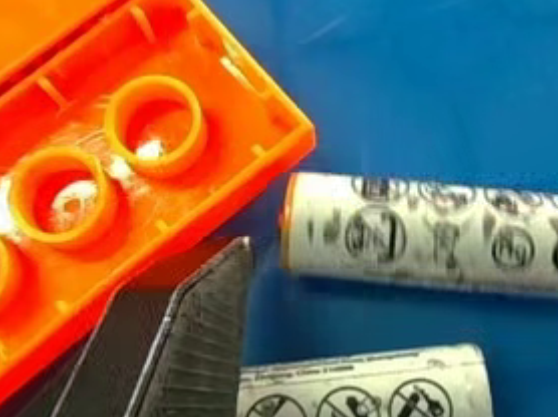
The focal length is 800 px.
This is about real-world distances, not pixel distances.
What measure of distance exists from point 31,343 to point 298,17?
6.6 centimetres

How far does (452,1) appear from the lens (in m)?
0.129

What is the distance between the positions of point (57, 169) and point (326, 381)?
45 millimetres

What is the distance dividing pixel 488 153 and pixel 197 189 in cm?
4.6

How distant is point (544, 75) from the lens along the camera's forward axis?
12.4 centimetres

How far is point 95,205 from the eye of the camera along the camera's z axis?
103 millimetres

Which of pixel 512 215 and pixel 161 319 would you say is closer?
pixel 161 319

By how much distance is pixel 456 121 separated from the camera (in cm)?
12.3

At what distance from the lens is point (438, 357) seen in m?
0.105

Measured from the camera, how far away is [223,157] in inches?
4.23

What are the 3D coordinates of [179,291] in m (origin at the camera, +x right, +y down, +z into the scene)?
(-0.010, 0.008, 0.079)

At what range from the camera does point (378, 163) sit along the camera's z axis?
0.121m

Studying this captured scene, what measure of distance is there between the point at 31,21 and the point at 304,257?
0.048 meters

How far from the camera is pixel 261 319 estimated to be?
116mm

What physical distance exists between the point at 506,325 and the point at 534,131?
0.031 metres

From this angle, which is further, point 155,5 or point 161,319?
point 155,5

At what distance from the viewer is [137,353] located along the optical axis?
0.071 m

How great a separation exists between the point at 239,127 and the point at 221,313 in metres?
0.030

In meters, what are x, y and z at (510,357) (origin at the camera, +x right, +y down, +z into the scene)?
(0.034, 0.022, 0.112)

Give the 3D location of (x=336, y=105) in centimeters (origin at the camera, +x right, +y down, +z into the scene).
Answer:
(0.9, -1.6, 12.4)

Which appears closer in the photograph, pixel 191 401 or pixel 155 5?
pixel 191 401
